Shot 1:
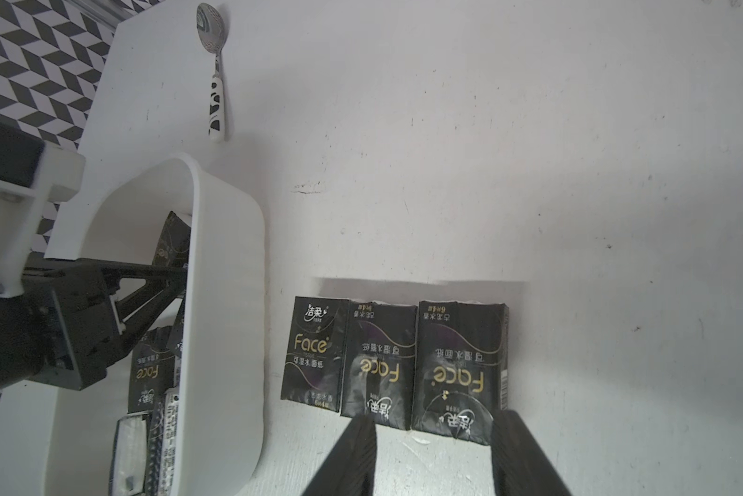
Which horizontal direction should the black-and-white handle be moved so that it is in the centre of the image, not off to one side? right
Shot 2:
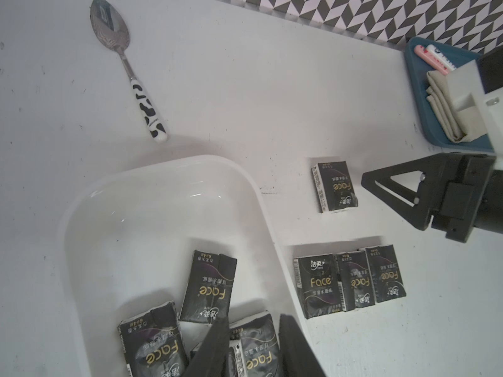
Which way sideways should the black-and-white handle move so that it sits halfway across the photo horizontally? right
